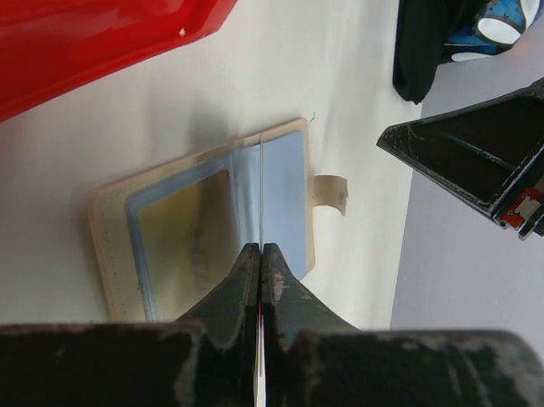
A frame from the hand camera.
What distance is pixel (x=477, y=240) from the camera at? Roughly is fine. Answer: It's roughly 58 cm from the lens.
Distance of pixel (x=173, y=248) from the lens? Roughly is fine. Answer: I'd say 16 cm.
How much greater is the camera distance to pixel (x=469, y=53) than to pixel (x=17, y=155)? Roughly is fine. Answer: 50 cm more distance.
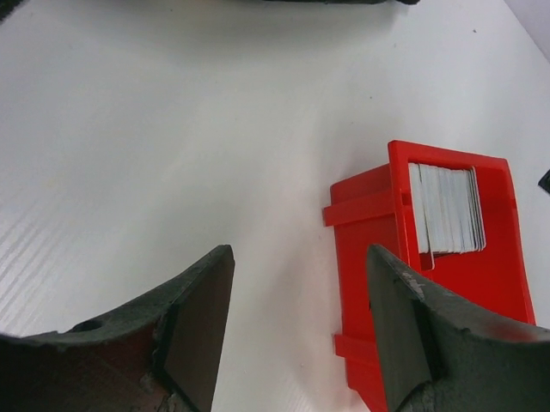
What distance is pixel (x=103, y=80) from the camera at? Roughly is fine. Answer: It's roughly 22 cm from the lens.
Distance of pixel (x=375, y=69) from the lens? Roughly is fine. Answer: I'd say 32 cm.
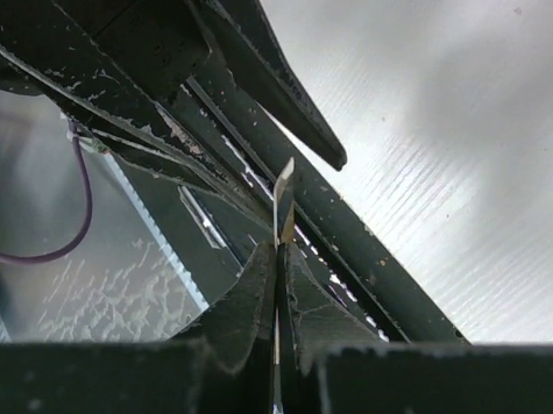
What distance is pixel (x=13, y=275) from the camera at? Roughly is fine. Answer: It's roughly 67 cm from the lens.
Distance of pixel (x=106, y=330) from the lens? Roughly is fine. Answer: I'd say 53 cm.
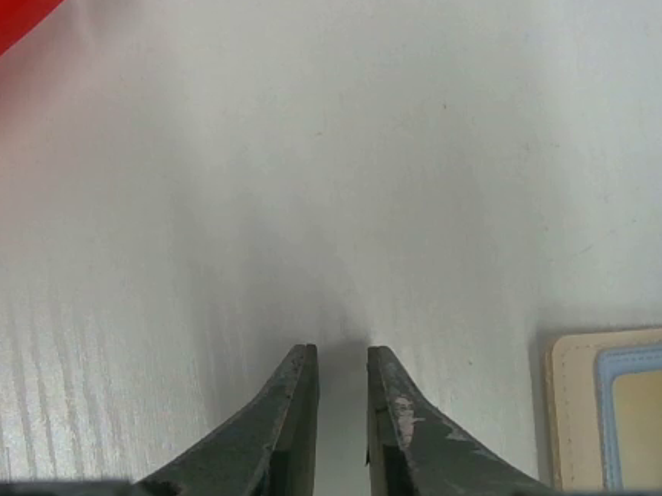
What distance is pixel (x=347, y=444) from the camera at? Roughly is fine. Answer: It's roughly 15 cm from the lens.
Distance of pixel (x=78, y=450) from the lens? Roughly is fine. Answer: I'd say 14 cm.
